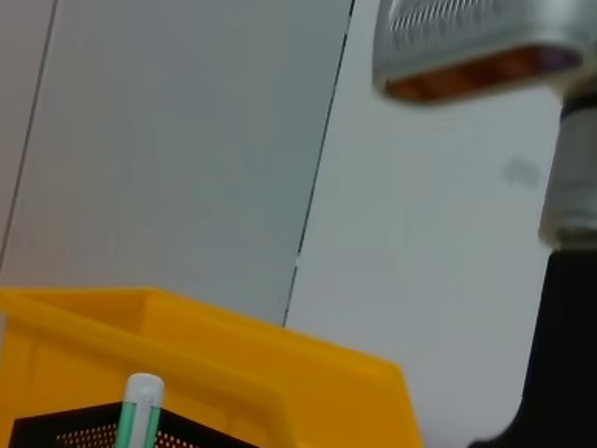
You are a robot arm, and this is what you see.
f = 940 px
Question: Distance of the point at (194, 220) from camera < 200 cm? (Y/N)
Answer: Y

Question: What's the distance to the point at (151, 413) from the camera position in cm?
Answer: Somewhere near 37.0 cm.

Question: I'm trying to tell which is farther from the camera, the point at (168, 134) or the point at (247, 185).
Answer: The point at (247, 185) is the more distant one.

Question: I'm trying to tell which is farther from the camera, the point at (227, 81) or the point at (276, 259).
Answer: The point at (276, 259) is more distant.

